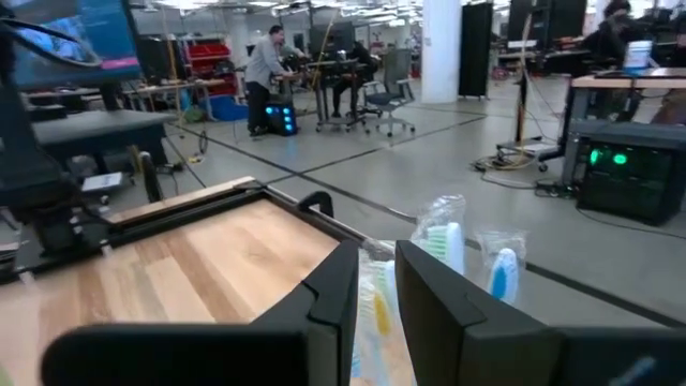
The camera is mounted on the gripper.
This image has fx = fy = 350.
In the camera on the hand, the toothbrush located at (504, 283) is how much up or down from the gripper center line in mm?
Down by 44 mm
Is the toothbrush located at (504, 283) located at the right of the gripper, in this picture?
Yes
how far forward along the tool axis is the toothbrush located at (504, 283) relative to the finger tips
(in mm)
47 mm
